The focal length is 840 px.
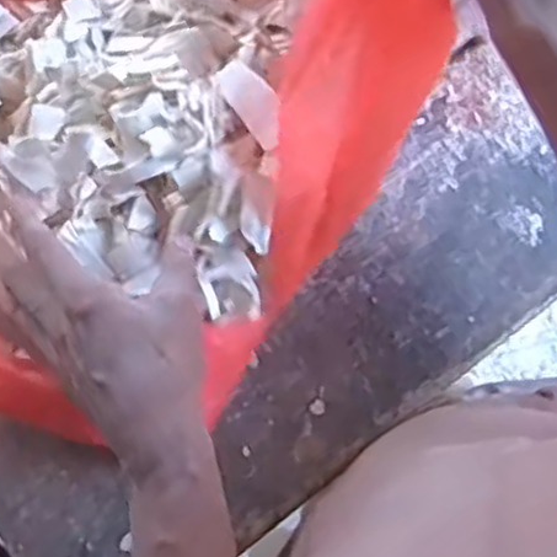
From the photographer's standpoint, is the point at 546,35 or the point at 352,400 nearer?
the point at 546,35

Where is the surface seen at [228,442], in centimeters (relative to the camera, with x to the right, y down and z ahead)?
(-3.2, 10.1, 53.7)

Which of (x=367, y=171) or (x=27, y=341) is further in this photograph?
(x=367, y=171)

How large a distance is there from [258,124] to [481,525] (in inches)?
10.56

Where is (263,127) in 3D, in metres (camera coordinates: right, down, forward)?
(-0.010, -0.095, 0.518)

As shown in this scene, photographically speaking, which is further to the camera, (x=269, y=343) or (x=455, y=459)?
(x=269, y=343)

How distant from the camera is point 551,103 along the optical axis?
1.445 feet

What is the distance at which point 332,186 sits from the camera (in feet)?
1.663

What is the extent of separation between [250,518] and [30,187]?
0.799 feet

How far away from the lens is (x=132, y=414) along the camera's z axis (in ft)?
1.349

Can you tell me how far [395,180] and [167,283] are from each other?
0.207m

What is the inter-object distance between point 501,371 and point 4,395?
1070 millimetres

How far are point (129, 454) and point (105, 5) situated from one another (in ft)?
0.989

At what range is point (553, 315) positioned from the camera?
140.1 cm

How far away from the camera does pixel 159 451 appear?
1.344 ft

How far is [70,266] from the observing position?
1.430ft

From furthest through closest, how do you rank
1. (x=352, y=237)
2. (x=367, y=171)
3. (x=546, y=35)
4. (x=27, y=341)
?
1. (x=352, y=237)
2. (x=367, y=171)
3. (x=27, y=341)
4. (x=546, y=35)

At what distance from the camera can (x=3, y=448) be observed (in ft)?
1.759

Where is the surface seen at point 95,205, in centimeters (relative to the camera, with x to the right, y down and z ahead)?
(-11.2, -4.4, 50.2)

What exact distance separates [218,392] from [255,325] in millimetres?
46

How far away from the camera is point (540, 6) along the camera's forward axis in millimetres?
419

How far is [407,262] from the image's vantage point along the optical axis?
56.9 cm

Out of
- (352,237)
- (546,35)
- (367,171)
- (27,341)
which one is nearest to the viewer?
(546,35)
